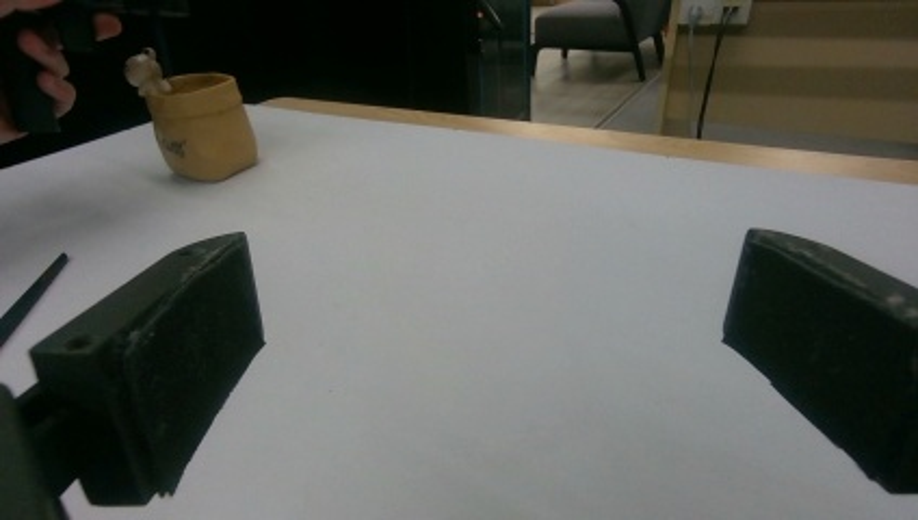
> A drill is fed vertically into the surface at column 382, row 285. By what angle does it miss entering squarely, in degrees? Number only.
0
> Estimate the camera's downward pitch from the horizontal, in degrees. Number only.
34
